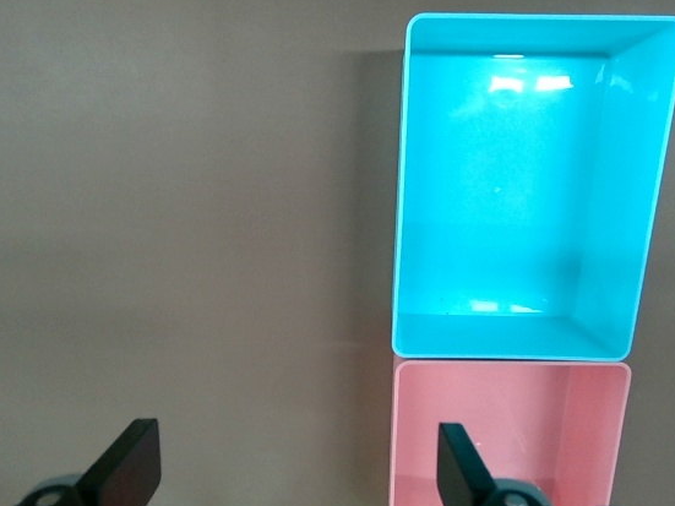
Of the spot at (129, 494) and the spot at (643, 319), which has the smaller depth? Answer in JSON.
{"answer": "spot at (129, 494)"}
